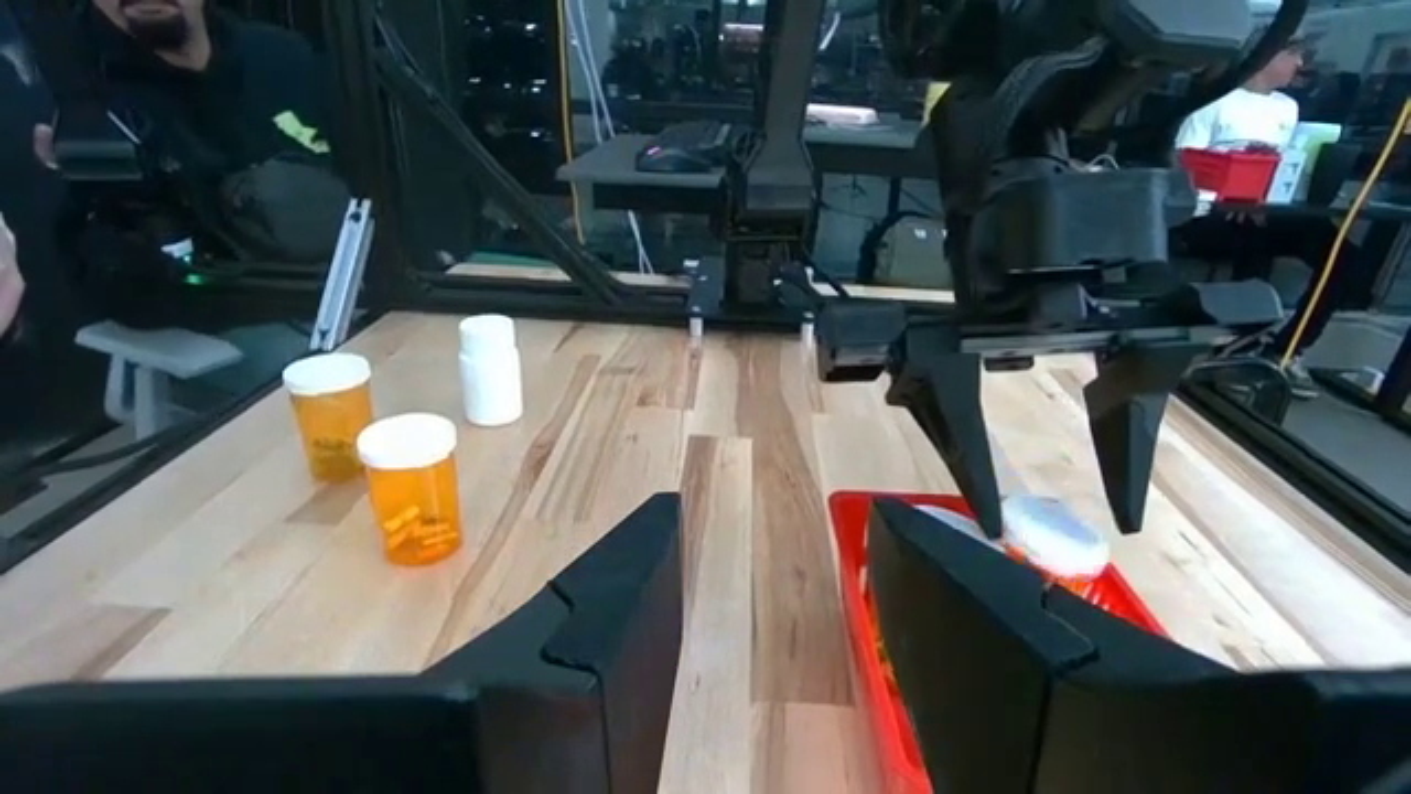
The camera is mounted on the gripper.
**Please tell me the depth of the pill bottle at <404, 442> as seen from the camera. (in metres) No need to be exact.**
about 0.35 m

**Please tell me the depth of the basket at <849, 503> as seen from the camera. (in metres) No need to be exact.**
about 0.33 m

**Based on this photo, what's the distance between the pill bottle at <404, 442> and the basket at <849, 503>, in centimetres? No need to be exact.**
about 22 cm

